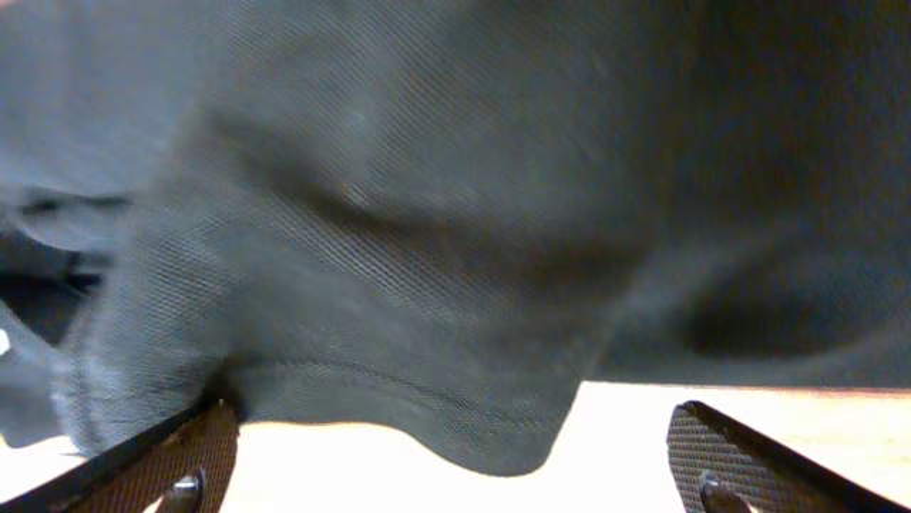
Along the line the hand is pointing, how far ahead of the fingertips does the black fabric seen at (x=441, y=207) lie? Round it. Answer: The forward distance from the fingertips along the gripper's axis to the black fabric seen at (x=441, y=207) is 1 cm.
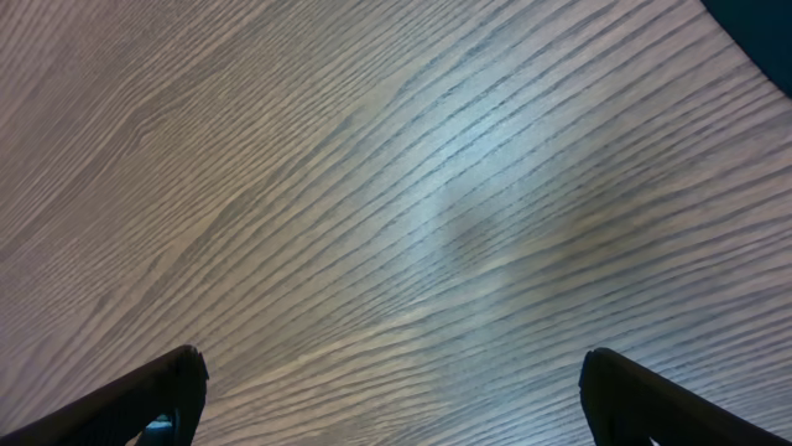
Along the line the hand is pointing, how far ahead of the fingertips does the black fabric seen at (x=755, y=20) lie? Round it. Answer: The forward distance from the fingertips along the gripper's axis to the black fabric seen at (x=755, y=20) is 13 cm.
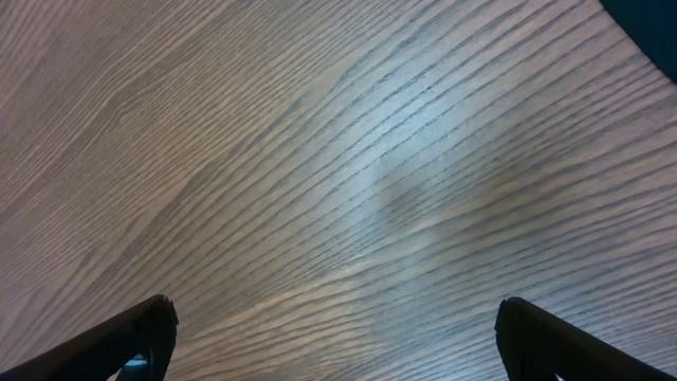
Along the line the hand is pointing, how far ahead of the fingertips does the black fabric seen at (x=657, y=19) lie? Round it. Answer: The forward distance from the fingertips along the gripper's axis to the black fabric seen at (x=657, y=19) is 13 cm.
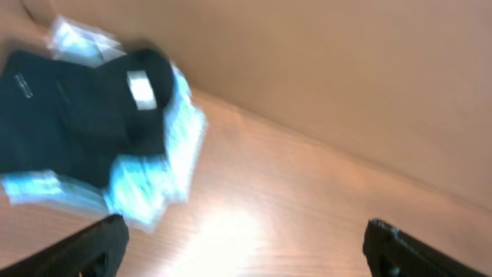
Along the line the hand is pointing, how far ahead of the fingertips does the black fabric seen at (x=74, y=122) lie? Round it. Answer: The forward distance from the fingertips along the gripper's axis to the black fabric seen at (x=74, y=122) is 22 cm.
